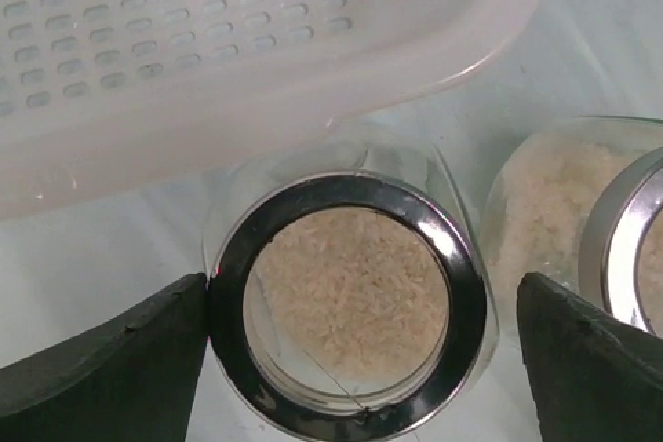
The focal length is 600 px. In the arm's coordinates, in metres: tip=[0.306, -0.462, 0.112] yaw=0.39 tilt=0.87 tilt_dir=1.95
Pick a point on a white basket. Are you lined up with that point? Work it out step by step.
White basket: at (61, 41)
Going straight down, the gripper lands at: (361, 289)
Gap right in the image: about -0.122 m
Gap up in the image: about 0.090 m
Image right, in the arm's axes = (cos(yaw), sin(yaw)) = (cos(0.39), sin(0.39)) = (0.925, 0.380)
Image up, in the arm's axes = (-sin(yaw), cos(yaw)) = (-0.380, 0.925)
Move = gap right * image right + gap up * image up = -0.122 * (0.925, 0.380) + 0.090 * (-0.380, 0.925) = (-0.147, 0.037) m
Goal = tip + move = (0.306, -0.462) + (-0.147, 0.037) = (0.159, -0.425) m
Length of the move = sqrt((-0.147)^2 + 0.037^2) = 0.152 m
Lined up (within 0.02 m)? 0.152 >= 0.02, so no
